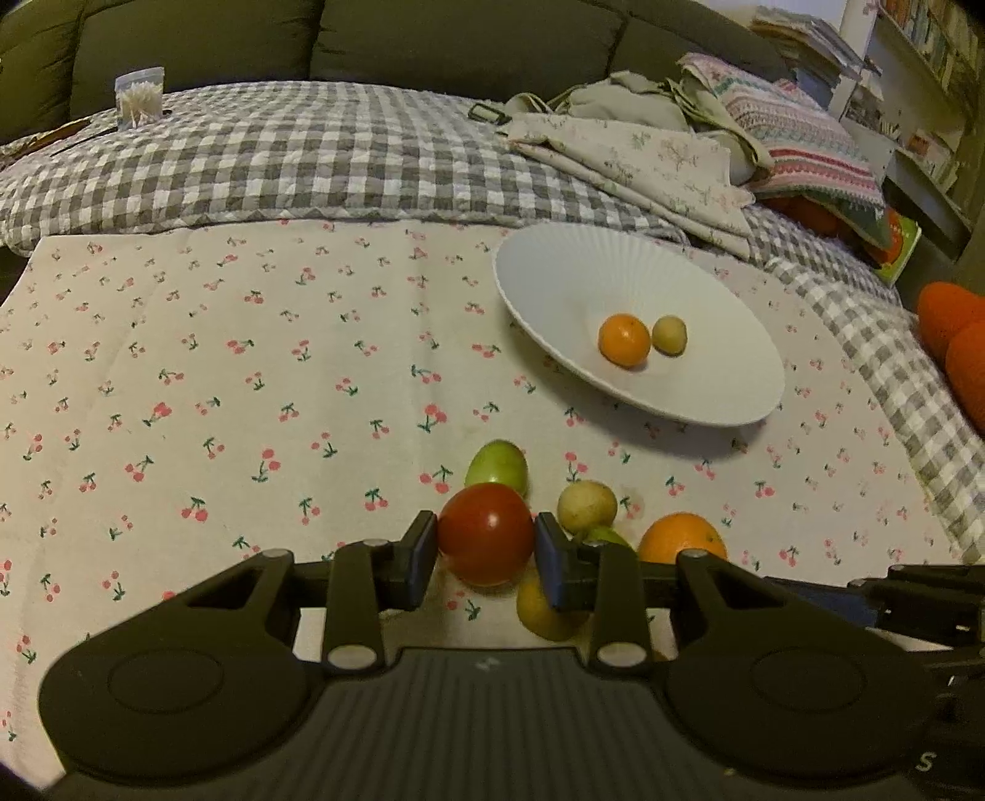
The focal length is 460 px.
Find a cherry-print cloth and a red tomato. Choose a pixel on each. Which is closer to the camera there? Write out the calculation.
Cherry-print cloth: pixel (210, 396), depth ≈ 21.6 cm
Red tomato: pixel (484, 524), depth ≈ 14.4 cm
Compare the depths: 14.4 < 21.6
Closer: red tomato
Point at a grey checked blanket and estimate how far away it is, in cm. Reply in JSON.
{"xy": [282, 148], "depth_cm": 33.6}
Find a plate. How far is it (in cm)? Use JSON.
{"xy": [562, 279], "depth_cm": 31.9}
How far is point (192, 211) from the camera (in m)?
0.311
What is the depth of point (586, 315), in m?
0.317
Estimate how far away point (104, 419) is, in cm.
18.8
